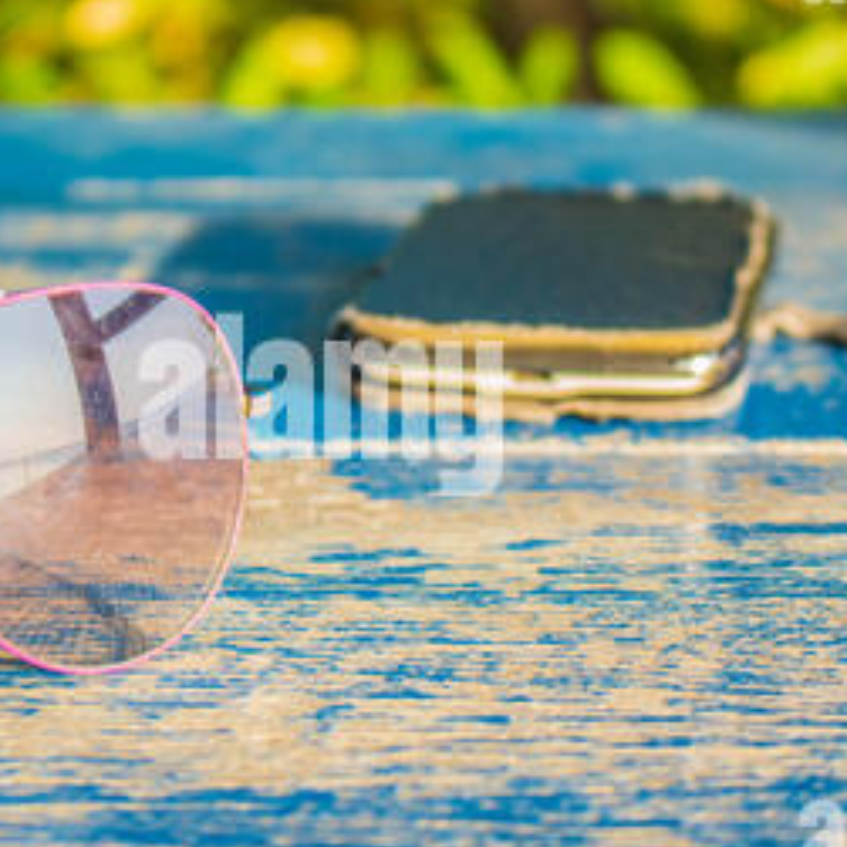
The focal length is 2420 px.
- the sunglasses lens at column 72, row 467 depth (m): 0.342
